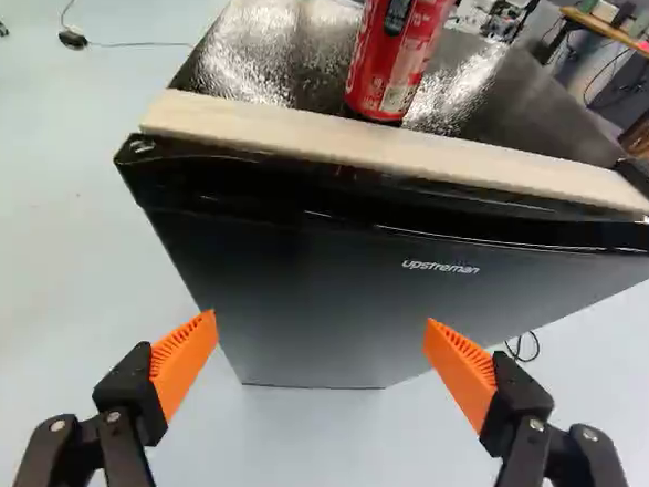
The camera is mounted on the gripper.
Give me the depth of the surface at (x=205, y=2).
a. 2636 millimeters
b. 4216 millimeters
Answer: a
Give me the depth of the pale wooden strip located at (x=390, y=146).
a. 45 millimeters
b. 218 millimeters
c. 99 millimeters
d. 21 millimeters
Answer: b
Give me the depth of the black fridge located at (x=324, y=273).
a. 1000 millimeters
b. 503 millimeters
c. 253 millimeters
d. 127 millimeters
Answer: c
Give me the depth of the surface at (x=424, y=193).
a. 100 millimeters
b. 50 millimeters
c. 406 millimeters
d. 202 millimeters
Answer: d
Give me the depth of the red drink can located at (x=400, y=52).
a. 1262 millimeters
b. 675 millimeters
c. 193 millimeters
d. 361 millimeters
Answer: c
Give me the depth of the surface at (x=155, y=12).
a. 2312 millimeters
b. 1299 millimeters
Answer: a
